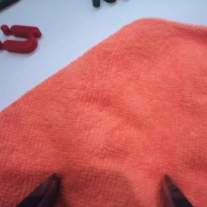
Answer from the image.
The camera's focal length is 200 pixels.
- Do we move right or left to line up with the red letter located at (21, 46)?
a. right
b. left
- b
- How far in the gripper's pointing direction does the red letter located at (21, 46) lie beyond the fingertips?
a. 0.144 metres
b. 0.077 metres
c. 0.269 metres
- b
